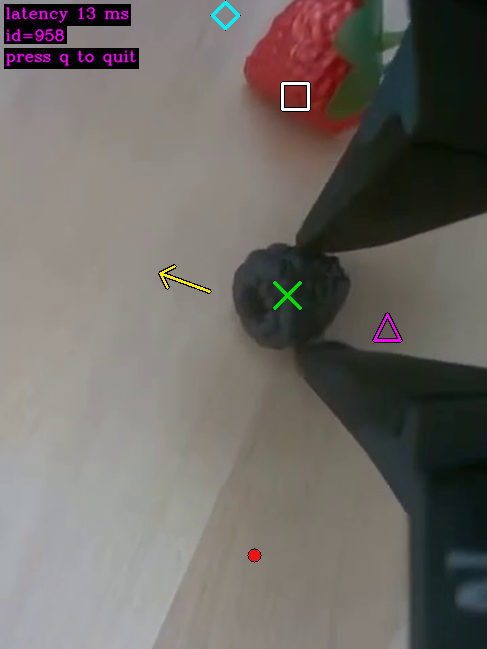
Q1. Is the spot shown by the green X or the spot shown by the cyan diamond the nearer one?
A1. the spot shown by the green X

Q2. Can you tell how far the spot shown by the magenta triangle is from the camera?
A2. about 10.6 centimetres

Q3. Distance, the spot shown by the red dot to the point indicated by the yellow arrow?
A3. about 6.6 centimetres

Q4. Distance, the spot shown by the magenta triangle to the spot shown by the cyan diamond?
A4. about 9.4 centimetres

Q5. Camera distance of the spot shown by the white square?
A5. about 10.2 centimetres

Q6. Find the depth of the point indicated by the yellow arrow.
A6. about 10.3 centimetres

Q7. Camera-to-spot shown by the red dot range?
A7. about 9.2 centimetres

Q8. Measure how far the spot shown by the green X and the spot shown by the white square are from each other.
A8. about 4.8 centimetres

